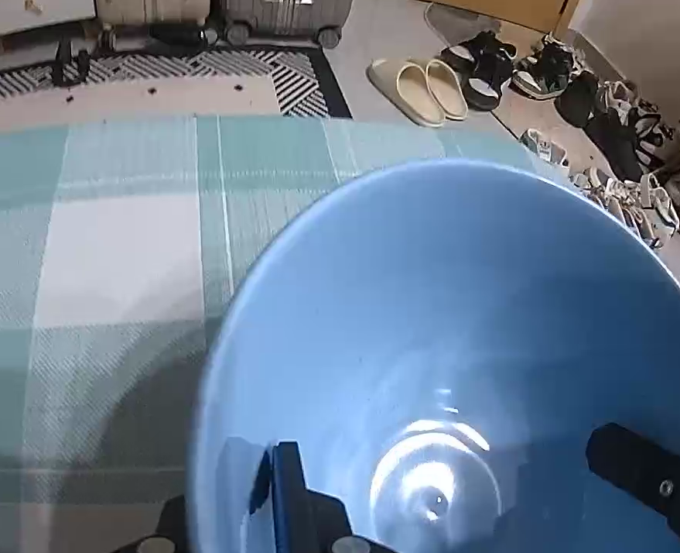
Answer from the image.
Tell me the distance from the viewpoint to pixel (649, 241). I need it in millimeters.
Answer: Pixel (649, 241) sits about 866 mm away.
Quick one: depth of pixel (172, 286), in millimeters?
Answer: About 194 mm from the camera.
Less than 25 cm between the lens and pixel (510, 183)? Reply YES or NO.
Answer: YES
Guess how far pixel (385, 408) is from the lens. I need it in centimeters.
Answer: Roughly 15.4 cm.
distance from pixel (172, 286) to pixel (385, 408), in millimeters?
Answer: Around 104 mm, point to point.
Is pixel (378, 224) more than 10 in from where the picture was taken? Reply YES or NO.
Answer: NO
